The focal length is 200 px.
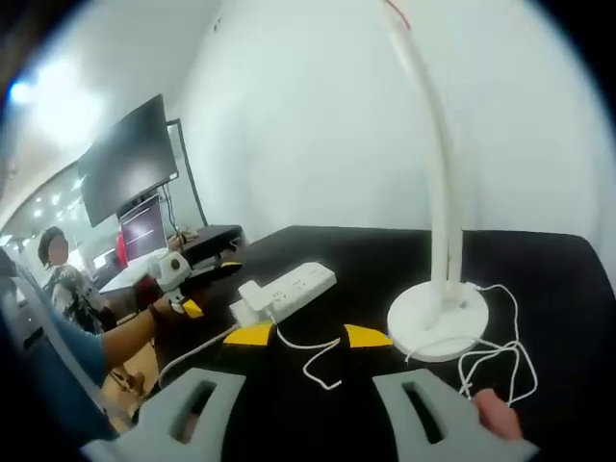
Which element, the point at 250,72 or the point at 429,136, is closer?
the point at 429,136

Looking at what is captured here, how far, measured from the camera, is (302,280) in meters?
0.374

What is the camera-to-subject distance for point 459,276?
0.676ft

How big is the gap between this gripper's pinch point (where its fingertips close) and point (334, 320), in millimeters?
185

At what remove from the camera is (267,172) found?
978 mm

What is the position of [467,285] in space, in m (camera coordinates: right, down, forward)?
(0.238, 0.080, 0.230)

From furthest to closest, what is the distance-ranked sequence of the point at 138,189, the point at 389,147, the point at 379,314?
the point at 138,189
the point at 389,147
the point at 379,314

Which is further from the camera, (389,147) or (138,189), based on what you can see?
(138,189)

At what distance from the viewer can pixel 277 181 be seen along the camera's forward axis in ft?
3.083

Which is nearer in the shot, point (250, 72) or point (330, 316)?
point (330, 316)

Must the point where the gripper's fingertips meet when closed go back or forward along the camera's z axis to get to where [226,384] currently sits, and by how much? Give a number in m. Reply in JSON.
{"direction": "back", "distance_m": 0.081}

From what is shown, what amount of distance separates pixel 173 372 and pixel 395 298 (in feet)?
1.270

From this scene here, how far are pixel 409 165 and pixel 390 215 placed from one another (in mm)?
166

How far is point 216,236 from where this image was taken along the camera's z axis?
138.9cm

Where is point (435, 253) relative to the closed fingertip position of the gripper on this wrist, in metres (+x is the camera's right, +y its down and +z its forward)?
(0.130, -0.031, 0.068)

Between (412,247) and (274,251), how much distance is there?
0.439m

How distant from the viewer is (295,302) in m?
0.339

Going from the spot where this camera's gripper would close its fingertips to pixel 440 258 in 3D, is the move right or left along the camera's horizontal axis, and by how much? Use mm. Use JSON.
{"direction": "right", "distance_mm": 135}

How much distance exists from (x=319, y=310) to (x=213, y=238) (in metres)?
1.273

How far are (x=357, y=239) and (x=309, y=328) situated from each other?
0.353m

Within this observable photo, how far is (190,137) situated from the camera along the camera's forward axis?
1905 millimetres

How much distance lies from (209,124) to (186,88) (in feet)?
3.144

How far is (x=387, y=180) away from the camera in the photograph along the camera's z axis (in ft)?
1.762

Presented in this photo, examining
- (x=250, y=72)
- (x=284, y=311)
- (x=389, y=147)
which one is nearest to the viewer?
(x=284, y=311)

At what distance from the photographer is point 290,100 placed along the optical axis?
671mm

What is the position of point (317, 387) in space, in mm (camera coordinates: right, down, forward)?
(9, 177, 182)

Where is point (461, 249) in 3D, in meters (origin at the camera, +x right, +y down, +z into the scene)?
(0.186, 0.022, 0.197)
